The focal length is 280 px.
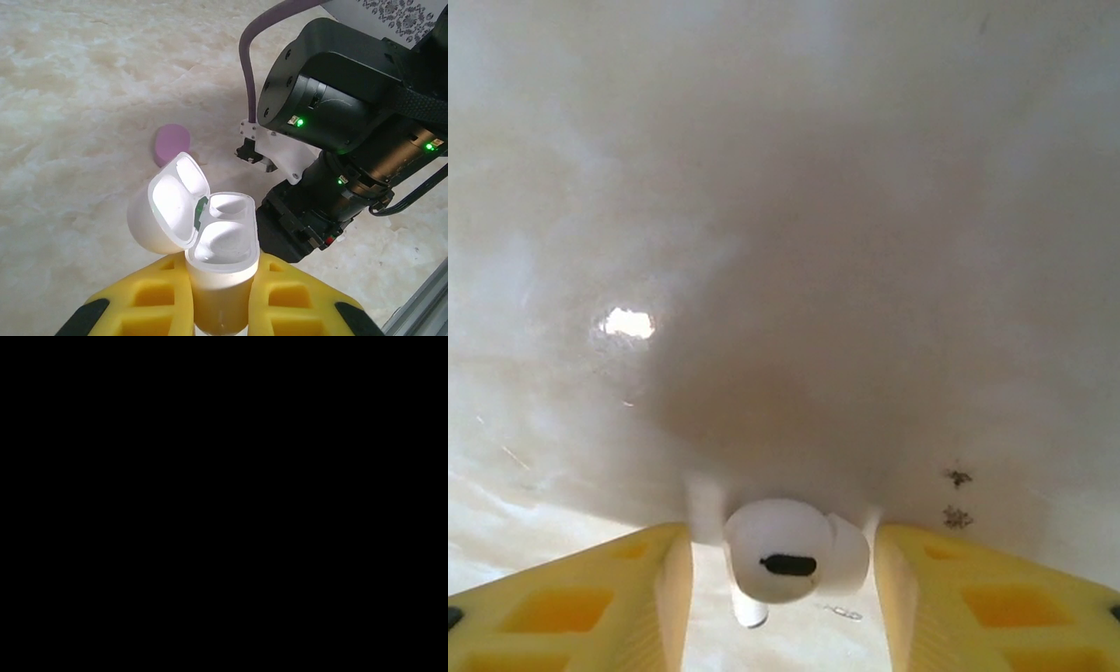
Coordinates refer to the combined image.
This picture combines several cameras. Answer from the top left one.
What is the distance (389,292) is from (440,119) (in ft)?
0.868

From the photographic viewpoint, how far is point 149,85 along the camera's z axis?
411 millimetres

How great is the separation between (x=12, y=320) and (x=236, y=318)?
244 millimetres

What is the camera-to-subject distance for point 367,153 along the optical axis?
191 mm

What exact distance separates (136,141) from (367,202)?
267mm

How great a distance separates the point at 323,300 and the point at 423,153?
0.157 meters

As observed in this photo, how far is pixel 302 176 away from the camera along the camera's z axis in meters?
0.247

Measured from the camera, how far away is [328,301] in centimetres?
6.2

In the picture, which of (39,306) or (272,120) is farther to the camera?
(39,306)

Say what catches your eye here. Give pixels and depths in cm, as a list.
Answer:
- charging case (223,241): 8.4 cm

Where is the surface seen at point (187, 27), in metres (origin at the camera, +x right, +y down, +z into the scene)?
(-0.060, -0.271, 0.520)

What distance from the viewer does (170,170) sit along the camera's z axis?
9.3 cm

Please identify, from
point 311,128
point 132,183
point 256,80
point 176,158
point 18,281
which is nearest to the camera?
point 176,158

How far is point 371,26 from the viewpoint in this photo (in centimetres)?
72.9

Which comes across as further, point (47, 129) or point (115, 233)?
point (47, 129)

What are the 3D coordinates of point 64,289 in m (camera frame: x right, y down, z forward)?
(-0.139, 0.107, 0.245)

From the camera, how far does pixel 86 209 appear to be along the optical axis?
288mm

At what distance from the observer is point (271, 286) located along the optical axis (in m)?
0.069
